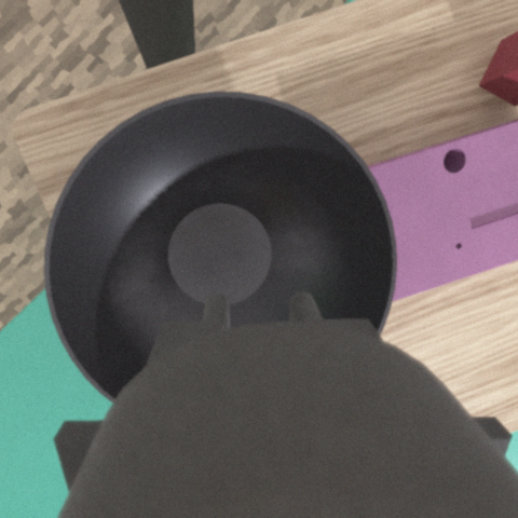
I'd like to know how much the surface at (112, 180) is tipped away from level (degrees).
65
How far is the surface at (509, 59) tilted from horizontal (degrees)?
90
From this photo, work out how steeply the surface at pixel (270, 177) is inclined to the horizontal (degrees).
47
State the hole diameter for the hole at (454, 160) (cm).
1.9
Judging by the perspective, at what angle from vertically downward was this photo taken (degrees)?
14
